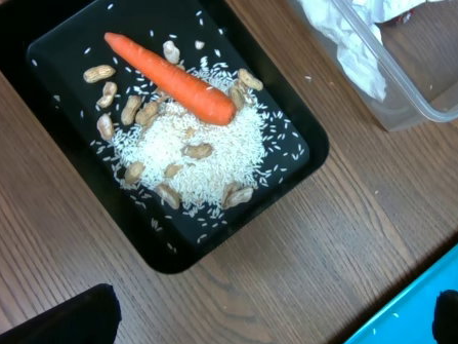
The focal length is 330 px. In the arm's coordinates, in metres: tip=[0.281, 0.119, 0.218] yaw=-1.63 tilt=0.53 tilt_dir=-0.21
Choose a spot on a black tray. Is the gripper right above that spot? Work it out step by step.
Black tray: pixel (21, 25)
Where the gripper would land: (255, 236)
Error right in the picture ~ -0.213 m
Error up in the picture ~ 0.187 m
Picture right, in the arm's axes = (cos(yaw), sin(yaw)) = (cos(-1.63), sin(-1.63)) = (-0.059, -0.998)
Picture up, in the arm's axes = (-sin(yaw), cos(yaw)) = (0.998, -0.059)
Move = error right * picture right + error up * picture up = -0.213 * (-0.059, -0.998) + 0.187 * (0.998, -0.059) = (0.199, 0.202) m
New position = tip + move = (0.281, 0.119) + (0.199, 0.202) = (0.480, 0.321) m
Length of the move = sqrt(0.199**2 + 0.202**2) = 0.284 m
Lined up (within 0.02 m)? 0.284 >= 0.02, so no
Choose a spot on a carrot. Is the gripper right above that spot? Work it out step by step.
Carrot: pixel (205, 101)
Where the gripper would land: (255, 236)
Error right in the picture ~ -0.046 m
Error up in the picture ~ 0.118 m
Picture right, in the arm's axes = (cos(yaw), sin(yaw)) = (cos(-1.63), sin(-1.63)) = (-0.059, -0.998)
Picture up, in the arm's axes = (-sin(yaw), cos(yaw)) = (0.998, -0.059)
Move = error right * picture right + error up * picture up = -0.046 * (-0.059, -0.998) + 0.118 * (0.998, -0.059) = (0.120, 0.039) m
New position = tip + move = (0.281, 0.119) + (0.120, 0.039) = (0.401, 0.158) m
Length of the move = sqrt(0.120**2 + 0.039**2) = 0.126 m
Lined up (within 0.02 m)? 0.126 >= 0.02, so no
